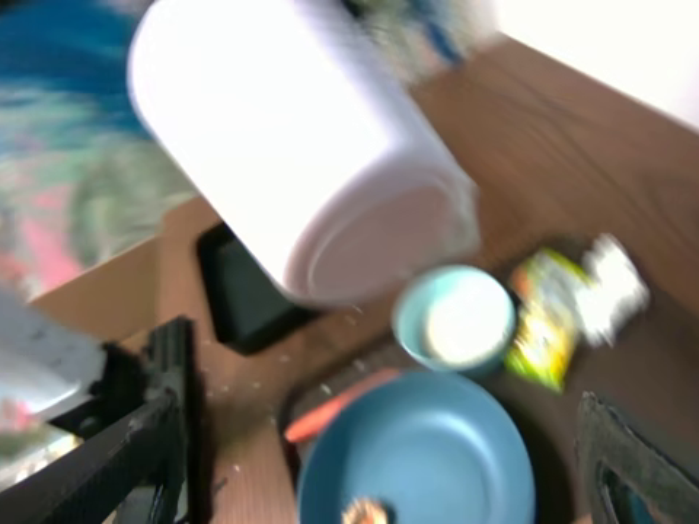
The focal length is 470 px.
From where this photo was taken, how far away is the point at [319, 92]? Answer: Close to 11.2 cm.
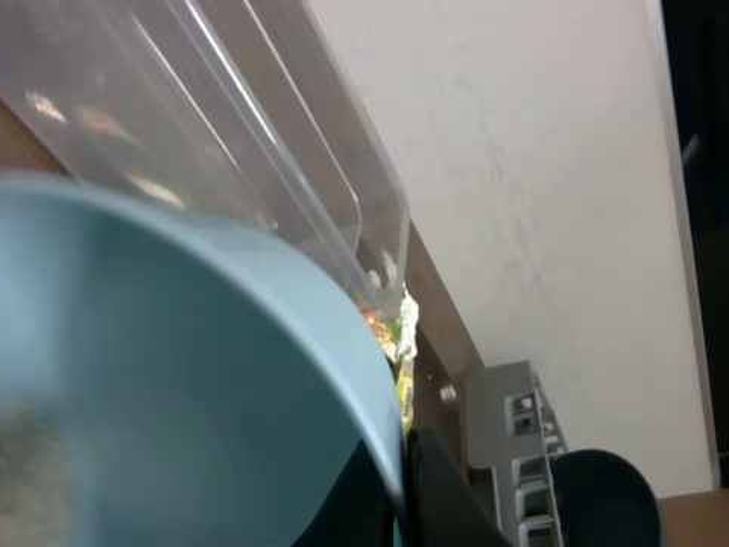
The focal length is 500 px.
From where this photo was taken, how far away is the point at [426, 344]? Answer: Close to 60.9 cm.
